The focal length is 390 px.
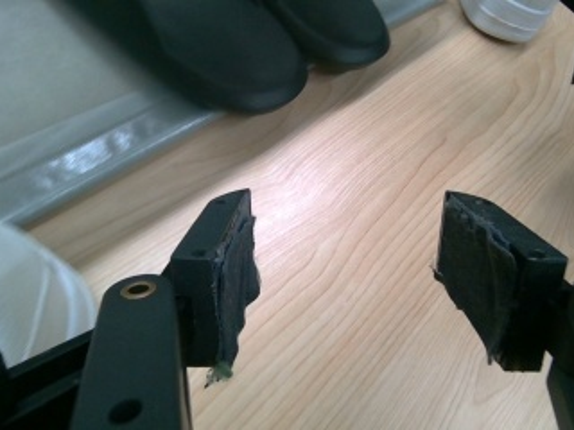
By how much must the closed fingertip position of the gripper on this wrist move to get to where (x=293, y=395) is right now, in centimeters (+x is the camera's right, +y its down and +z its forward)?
(-1.3, 8.7, 8.8)

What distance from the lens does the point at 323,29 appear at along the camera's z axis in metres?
0.27

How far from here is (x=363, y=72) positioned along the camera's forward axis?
32.0cm

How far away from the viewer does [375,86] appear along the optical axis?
0.32 meters

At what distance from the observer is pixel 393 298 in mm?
237

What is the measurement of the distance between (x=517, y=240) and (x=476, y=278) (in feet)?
0.05

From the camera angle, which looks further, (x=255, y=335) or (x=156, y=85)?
(x=156, y=85)

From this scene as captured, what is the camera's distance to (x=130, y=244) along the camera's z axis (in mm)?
214

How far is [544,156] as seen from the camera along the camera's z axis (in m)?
0.33

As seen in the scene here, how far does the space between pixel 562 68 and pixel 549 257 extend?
451mm

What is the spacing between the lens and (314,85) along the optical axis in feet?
0.98

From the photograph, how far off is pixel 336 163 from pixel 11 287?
0.644ft

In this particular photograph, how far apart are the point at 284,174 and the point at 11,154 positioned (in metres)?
0.15

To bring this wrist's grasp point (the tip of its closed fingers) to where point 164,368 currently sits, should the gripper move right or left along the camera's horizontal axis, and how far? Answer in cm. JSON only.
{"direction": "left", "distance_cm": 3.3}

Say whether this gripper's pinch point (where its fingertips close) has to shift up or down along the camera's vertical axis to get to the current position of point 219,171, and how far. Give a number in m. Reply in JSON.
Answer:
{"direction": "up", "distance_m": 0.034}

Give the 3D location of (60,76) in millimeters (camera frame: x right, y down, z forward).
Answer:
(-139, -85, 244)

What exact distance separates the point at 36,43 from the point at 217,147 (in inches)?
5.12

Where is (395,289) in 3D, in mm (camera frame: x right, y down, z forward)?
(68, 47, 240)

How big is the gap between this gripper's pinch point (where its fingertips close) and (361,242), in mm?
141

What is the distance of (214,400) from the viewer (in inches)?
7.51

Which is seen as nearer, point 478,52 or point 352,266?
point 352,266

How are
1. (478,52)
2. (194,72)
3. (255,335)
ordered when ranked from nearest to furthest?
(255,335) → (194,72) → (478,52)

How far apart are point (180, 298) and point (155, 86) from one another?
216 mm

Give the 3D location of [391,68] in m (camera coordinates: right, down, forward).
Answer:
(0.091, -0.127, 0.332)

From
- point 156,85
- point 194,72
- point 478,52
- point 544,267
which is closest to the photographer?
point 544,267

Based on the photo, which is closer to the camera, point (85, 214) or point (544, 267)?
point (544, 267)

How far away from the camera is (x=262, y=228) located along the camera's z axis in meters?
0.24
